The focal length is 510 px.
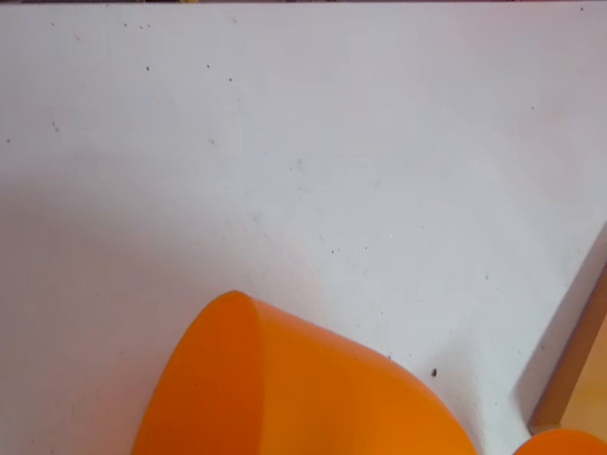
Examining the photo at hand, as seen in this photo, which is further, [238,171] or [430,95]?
[430,95]

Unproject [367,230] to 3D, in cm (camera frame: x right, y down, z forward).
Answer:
(3.3, 0.1, 25.1)

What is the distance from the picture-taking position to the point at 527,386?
0.28 metres

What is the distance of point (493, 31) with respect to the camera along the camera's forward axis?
39.1cm

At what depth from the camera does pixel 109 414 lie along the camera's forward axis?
0.17m

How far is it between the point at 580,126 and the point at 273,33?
12.16 inches

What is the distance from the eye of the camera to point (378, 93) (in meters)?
0.29

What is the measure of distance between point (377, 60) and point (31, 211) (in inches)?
7.87

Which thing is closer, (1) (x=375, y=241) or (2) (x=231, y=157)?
(2) (x=231, y=157)

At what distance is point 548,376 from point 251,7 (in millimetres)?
253

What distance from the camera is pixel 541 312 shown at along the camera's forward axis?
12.13 inches

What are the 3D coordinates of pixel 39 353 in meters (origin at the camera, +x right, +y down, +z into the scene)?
(-0.076, 0.034, 0.163)

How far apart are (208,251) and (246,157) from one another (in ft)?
0.15

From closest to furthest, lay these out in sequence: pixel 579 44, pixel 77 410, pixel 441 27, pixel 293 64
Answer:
pixel 77 410
pixel 293 64
pixel 441 27
pixel 579 44

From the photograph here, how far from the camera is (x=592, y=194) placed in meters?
0.40

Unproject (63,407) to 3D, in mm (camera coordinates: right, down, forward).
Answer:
(-68, 49, 162)

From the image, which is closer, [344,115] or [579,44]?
[344,115]

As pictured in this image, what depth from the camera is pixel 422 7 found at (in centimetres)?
34.5

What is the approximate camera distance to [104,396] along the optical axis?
0.17 m

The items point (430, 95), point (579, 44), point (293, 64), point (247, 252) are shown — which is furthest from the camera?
point (579, 44)

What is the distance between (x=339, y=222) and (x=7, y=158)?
0.426 ft

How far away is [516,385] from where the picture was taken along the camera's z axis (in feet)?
0.89

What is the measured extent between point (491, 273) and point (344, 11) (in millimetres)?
168
